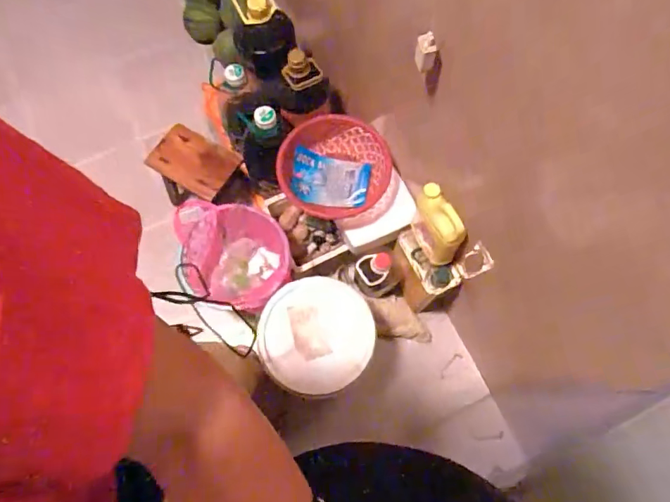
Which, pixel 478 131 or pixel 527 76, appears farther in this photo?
pixel 478 131

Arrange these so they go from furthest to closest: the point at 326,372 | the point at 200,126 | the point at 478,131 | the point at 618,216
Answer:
1. the point at 200,126
2. the point at 478,131
3. the point at 618,216
4. the point at 326,372

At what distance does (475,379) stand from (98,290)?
1.105m

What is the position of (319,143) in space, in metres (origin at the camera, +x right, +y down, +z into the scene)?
(-0.041, -0.290, 1.216)

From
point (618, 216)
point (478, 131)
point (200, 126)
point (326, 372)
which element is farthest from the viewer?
point (200, 126)

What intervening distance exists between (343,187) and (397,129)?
0.817 feet

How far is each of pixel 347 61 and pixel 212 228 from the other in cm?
55.4

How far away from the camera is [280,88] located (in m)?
1.344

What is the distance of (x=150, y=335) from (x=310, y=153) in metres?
1.029

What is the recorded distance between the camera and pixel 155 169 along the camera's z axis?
4.367ft

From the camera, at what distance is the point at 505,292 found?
122.6 cm

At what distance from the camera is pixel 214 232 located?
1180 mm

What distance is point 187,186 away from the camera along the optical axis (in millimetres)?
1352

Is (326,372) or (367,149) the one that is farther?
(367,149)

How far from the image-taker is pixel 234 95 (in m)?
1.359

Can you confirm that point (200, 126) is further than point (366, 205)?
Yes

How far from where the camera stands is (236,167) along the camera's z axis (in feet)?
4.569

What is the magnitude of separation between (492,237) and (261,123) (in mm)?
702

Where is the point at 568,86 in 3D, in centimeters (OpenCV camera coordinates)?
(52.7, -37.1, 101.6)

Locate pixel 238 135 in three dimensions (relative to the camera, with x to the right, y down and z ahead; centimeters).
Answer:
(-27.7, -33.2, 129.0)

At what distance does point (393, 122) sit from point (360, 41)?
247 millimetres

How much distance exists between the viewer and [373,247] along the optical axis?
115.5cm

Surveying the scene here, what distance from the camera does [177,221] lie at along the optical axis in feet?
3.904
